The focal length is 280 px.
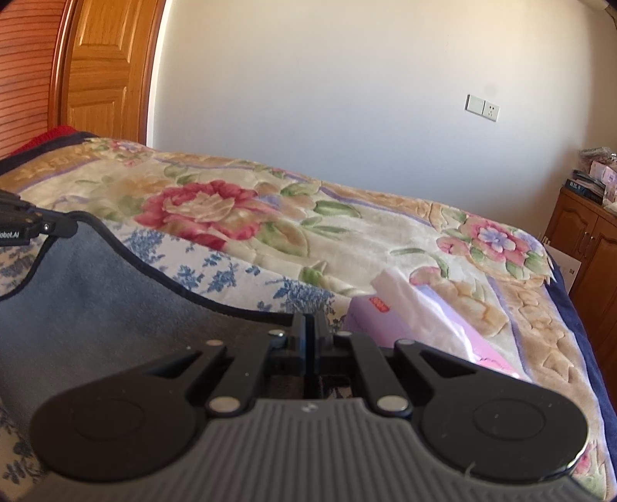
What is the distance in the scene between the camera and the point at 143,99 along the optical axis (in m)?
1.428

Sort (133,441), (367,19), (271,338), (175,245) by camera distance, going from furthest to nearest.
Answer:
(367,19), (175,245), (271,338), (133,441)

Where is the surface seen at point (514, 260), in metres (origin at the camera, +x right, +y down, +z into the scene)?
(0.456, 0.017, 0.520)

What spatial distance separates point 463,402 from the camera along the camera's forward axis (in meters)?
0.052

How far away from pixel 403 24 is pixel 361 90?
0.431 m

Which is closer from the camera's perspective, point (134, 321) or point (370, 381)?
point (370, 381)

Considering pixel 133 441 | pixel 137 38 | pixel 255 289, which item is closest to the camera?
pixel 133 441

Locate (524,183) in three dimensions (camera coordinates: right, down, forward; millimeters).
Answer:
(1116, -361, 1148)

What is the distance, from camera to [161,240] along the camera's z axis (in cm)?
34.2

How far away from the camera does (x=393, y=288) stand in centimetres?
18.8

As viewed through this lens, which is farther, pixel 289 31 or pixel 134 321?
pixel 289 31

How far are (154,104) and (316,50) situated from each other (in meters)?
1.140

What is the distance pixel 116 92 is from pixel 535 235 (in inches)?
100.53

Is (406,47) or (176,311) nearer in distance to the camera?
(176,311)

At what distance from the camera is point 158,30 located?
4.019ft

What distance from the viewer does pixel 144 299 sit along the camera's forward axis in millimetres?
192

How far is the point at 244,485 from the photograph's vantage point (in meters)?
0.034

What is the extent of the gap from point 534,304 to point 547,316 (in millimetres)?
38

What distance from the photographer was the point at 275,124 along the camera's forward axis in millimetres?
1408

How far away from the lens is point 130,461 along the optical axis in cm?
3.3

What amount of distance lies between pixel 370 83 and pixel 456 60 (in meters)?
0.460

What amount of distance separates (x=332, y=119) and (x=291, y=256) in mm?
1134

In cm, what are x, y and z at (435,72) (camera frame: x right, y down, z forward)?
(60.2, -86.7, 107.2)
